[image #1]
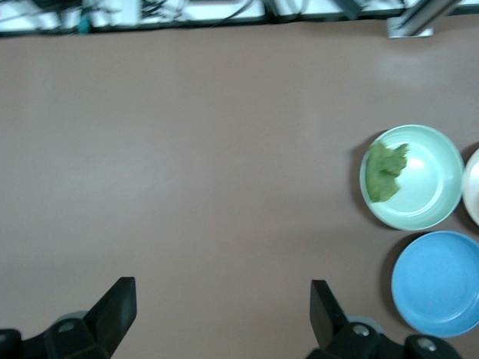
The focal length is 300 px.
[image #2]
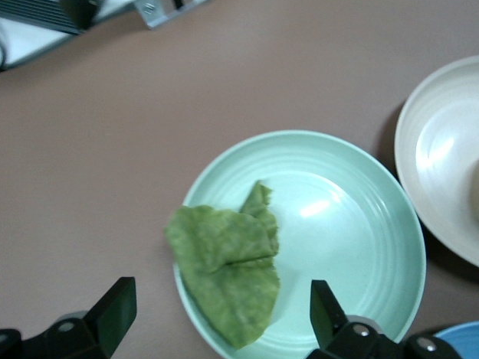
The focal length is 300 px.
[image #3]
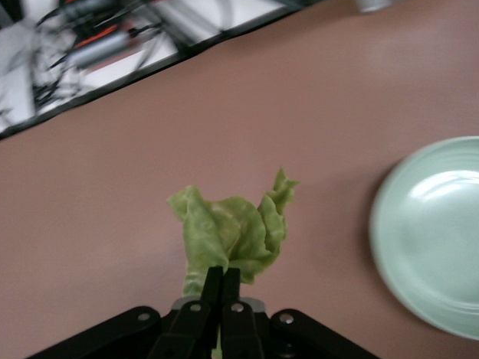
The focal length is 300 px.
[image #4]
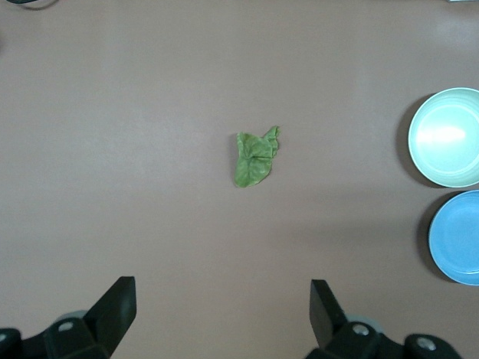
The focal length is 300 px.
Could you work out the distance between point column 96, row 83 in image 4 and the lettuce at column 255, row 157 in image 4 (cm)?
36.4
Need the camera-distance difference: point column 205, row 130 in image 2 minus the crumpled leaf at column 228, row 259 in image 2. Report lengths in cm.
5.6
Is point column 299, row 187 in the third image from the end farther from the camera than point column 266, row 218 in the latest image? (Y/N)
N
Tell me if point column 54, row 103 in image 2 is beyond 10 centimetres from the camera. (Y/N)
Y
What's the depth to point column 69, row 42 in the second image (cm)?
33.2
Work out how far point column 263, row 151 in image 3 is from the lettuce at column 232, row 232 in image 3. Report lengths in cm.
20.5
